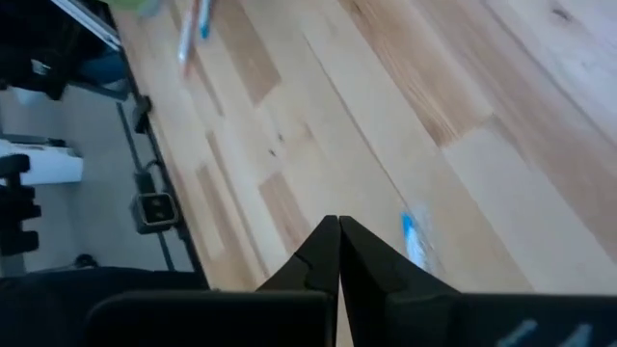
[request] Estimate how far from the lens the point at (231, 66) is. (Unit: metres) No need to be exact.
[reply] Around 0.36 metres.
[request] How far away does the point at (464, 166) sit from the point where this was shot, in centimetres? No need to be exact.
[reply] 22 centimetres.
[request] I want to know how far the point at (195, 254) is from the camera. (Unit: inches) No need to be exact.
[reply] 16 inches from the camera.
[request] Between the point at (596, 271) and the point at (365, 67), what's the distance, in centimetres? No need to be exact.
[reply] About 21 centimetres, straight-line.
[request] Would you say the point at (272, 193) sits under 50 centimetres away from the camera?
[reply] Yes
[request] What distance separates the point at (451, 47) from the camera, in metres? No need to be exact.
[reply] The point at (451, 47) sits about 0.23 metres away.
